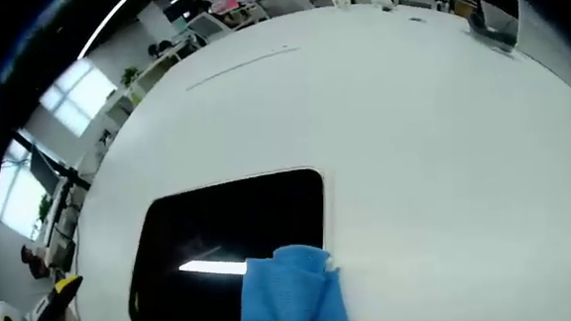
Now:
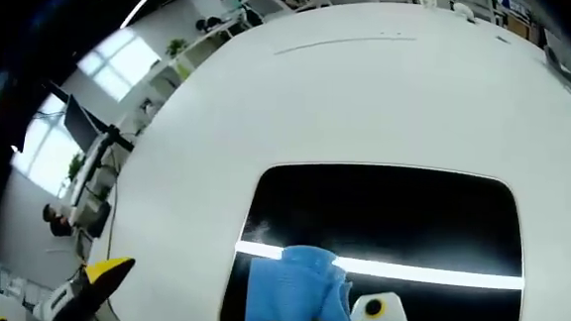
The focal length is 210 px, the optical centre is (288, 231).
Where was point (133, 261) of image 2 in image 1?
[81, 278]
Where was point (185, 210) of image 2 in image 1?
[115, 238]
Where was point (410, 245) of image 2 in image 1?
[215, 242]
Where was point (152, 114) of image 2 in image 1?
[108, 147]
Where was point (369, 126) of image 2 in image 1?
[214, 152]
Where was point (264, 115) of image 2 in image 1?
[160, 156]
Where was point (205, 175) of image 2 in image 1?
[126, 211]
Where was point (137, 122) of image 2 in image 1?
[98, 155]
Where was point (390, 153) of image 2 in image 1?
[220, 172]
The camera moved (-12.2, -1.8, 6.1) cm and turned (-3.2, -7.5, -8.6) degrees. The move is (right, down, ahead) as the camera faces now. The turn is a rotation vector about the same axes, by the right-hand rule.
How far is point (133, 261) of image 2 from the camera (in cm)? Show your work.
Match in image 1: (81, 278)
Lens distortion: too large to triangulate
Depth ≈ 14.5 cm
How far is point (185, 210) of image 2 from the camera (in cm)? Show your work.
Match in image 1: (115, 238)
Lens distortion: too large to triangulate
Depth ≈ 23.3 cm
